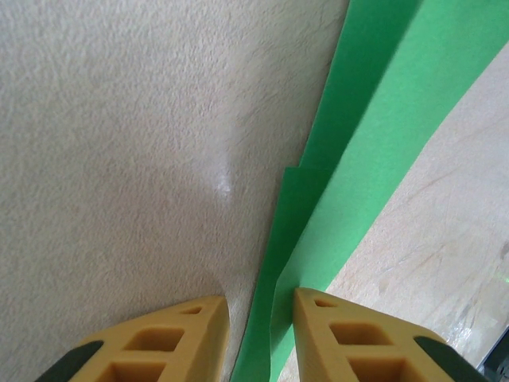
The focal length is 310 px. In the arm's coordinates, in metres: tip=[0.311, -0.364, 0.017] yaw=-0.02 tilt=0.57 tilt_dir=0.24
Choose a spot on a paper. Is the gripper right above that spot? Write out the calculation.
Paper: pixel (394, 118)
Going straight down, the gripper lands at: (253, 302)
Offset right in the picture ≈ 0.047 m
Offset up in the picture ≈ 0.053 m
Picture right, in the arm's axes = (cos(yaw), sin(yaw)) = (cos(-0.02), sin(-0.02)) = (1.000, -0.020)
Picture up, in the arm's axes = (-sin(yaw), cos(yaw)) = (0.020, 1.000)
Move = offset right × picture right + offset up × picture up = 0.047 × (1.000, -0.020) + 0.053 × (0.020, 1.000) = (0.048, 0.052) m
New position = tip + move = (0.311, -0.364) + (0.048, 0.052) = (0.359, -0.312) m
Distance to move = √(0.048² + 0.052²) = 0.071 m
Lined up (within 0.02 m)? 0.071 ≥ 0.02, so no
